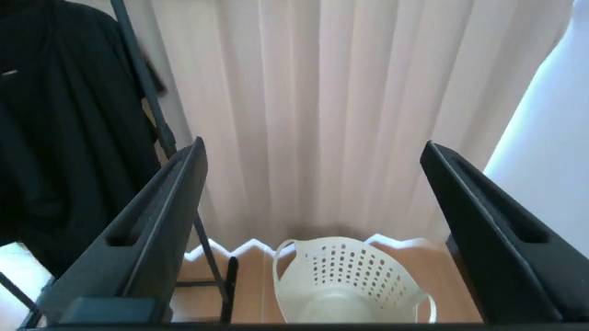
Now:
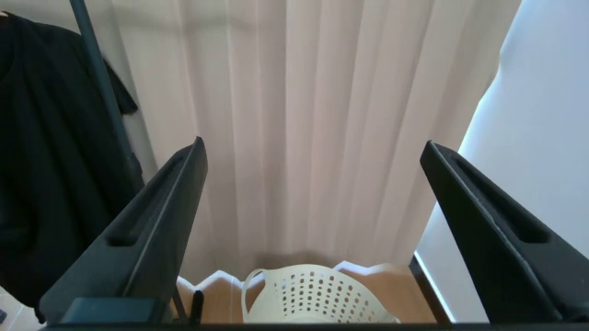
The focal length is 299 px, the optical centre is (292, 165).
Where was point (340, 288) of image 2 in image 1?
[371, 261]
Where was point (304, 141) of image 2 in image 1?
[337, 112]
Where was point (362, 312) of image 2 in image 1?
[393, 286]
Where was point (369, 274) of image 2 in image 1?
[403, 248]
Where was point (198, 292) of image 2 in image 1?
[233, 258]
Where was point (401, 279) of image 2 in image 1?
[437, 255]
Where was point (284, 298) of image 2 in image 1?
[315, 268]
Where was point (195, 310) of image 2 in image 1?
[230, 274]
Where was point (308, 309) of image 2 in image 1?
[339, 280]
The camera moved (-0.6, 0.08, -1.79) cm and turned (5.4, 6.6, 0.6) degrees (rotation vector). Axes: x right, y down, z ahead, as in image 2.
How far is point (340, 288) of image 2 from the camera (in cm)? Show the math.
In image 1: (371, 261)
Lens distortion: small
Without the rotation = (371, 261) rotated by (-5.4, -6.6, -0.6) degrees = (338, 290)
Disparity in x = 338 - 340 = -2 px, too small to triangulate
Depth: about 102.9 cm
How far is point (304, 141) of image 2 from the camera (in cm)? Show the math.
In image 1: (337, 112)
Lens distortion: small
Without the rotation = (337, 112) rotated by (-5.4, -6.6, -0.6) degrees = (301, 141)
Disparity in x = 301 - 304 = -3 px, too small to triangulate
Depth: about 93.9 cm
